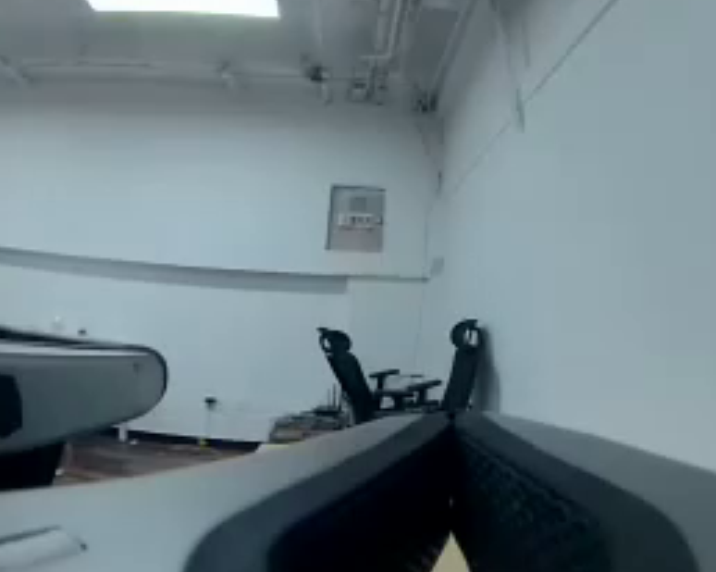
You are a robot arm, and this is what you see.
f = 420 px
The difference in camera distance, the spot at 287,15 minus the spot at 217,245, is -0.73 m.
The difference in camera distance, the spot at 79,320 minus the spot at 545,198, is 1.89 m.
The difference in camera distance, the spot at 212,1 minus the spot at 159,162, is -1.33 m.
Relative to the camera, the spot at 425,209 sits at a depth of 3.29 m.
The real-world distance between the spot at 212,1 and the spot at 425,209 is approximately 2.11 m.
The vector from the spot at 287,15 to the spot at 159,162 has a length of 1.55 m.
